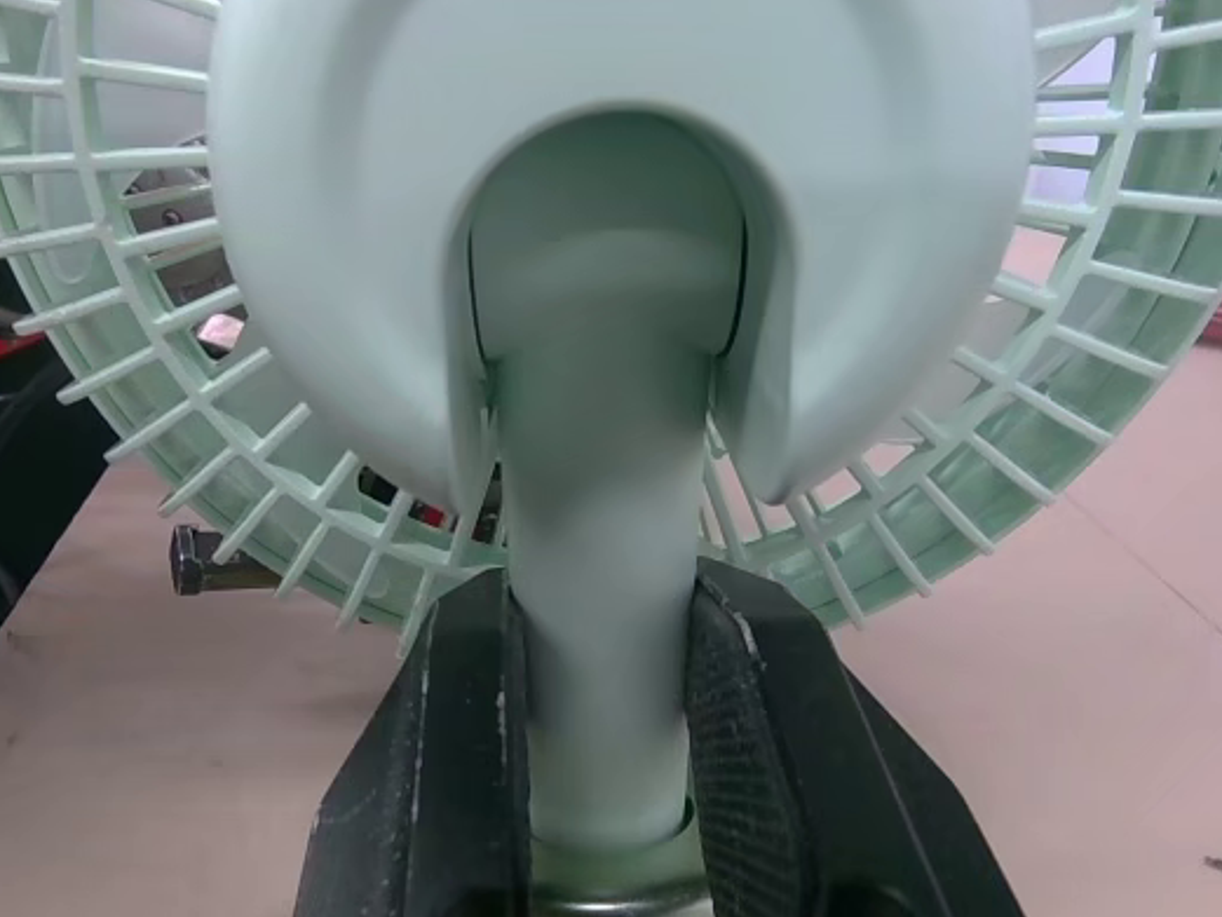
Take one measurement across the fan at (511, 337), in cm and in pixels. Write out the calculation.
Physical size: about 12.8 cm
Edge pixels: (52, 337), (1197, 337)
Size in pixels = 1197 - 52 = 1145 px
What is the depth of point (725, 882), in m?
0.073
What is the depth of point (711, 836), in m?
0.076
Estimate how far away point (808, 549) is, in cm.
11.2
